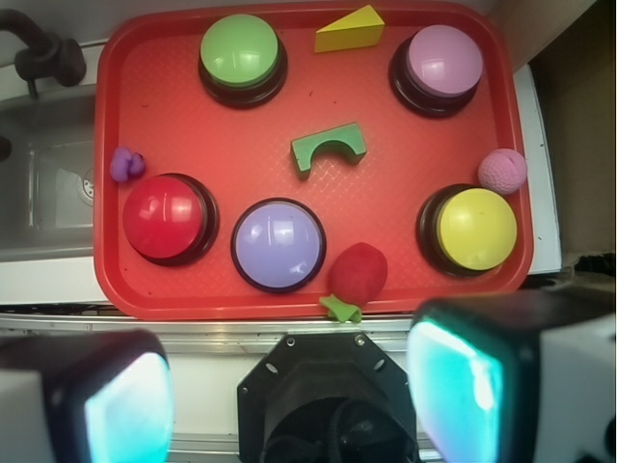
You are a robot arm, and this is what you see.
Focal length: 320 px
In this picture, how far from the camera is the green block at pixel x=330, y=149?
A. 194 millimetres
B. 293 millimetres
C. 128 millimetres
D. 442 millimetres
B.
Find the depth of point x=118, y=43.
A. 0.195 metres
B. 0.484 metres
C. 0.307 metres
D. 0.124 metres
C.
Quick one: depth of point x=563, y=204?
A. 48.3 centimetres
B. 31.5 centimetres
B.
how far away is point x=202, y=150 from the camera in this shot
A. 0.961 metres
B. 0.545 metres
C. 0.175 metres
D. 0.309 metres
D.
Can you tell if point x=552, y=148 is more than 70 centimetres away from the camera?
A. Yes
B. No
B.
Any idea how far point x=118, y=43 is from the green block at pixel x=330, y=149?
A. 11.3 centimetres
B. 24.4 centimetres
B.
